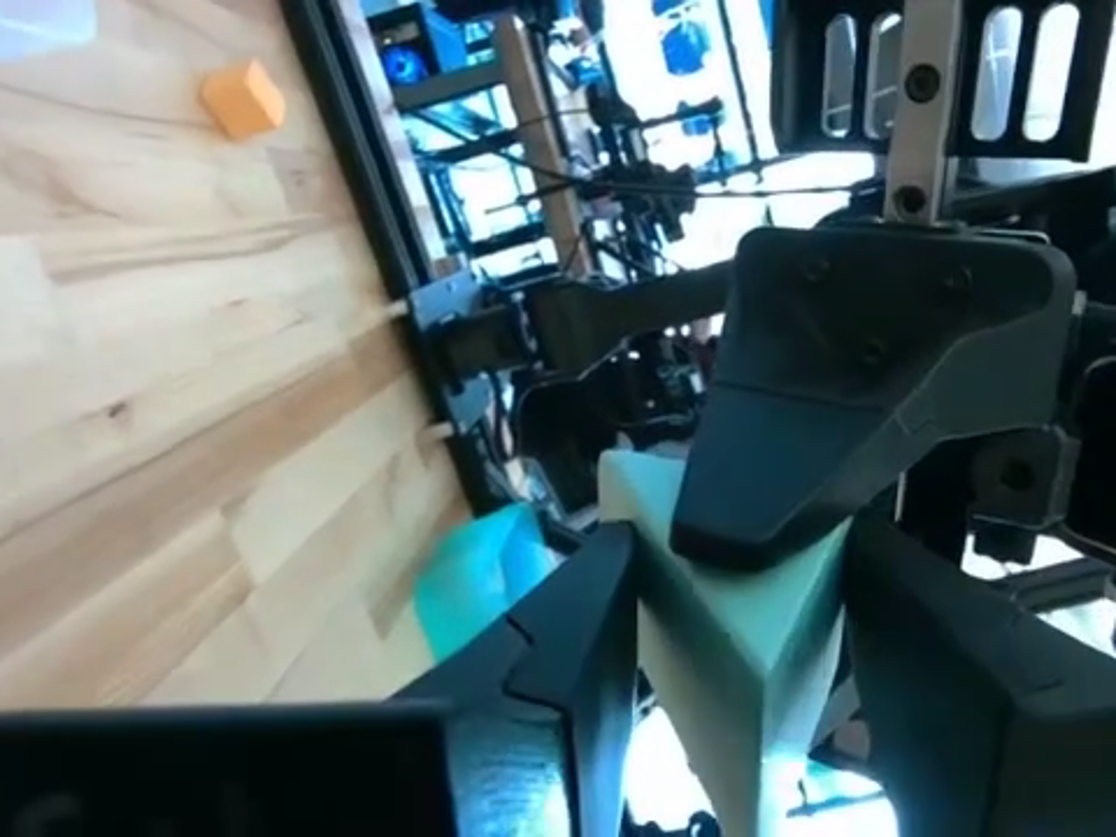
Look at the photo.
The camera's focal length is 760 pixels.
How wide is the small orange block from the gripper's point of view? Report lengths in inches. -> 1.5 inches
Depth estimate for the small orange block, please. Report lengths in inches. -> 16.9 inches
